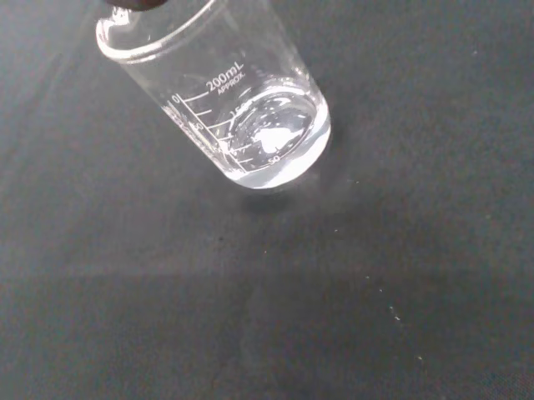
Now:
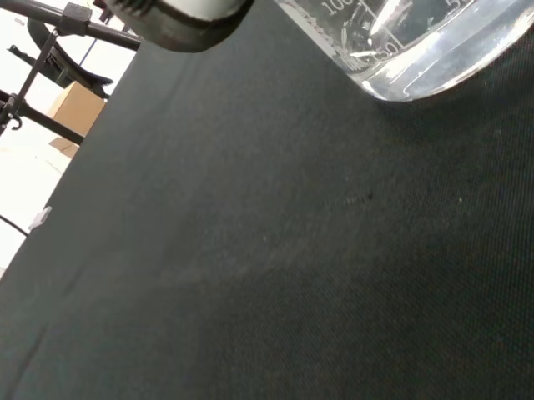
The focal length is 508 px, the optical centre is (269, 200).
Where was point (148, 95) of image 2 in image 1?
[8, 82]
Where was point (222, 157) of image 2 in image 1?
[109, 179]
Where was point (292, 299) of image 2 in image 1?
[174, 295]
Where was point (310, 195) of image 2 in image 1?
[185, 230]
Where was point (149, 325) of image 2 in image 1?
[56, 303]
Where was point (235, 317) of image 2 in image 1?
[134, 302]
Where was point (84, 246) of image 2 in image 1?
out of view
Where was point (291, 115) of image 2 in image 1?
[168, 164]
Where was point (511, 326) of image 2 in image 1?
[283, 316]
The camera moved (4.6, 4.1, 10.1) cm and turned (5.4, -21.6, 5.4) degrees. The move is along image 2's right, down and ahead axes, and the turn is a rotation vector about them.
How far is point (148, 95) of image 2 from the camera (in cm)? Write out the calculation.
Same point in image 1: (8, 82)
Lens distortion: small
With the camera's turn undone = (8, 82) rotated by (-5.4, 21.6, -5.4) degrees = (215, 155)
Disparity in x = 215 - 148 = 67 px
Pixels from centre = 215 - 269 = -54 px
Depth = (focal length * move right - pixels from centre * move ahead) / disparity = (508 * 4.6 - (-54) * 10.1) / 67 = (2336.8 - (-545.4)) / 67 = 2882.2 / 67 = 43.0 cm
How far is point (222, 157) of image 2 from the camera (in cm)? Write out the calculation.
Same point in image 1: (109, 179)
Lens distortion: small
With the camera's turn undone = (109, 179) rotated by (-5.4, 21.6, -5.4) degrees = (306, 233)
Disparity in x = 306 - 222 = 84 px
Pixels from centre = 306 - 269 = 37 px
Depth = (focal length * move right - pixels from centre * move ahead) / disparity = (508 * 4.6 - 37 * 10.1) / 84 = (2336.8 - 373.7) / 84 = 1963.1 / 84 = 23.4 cm
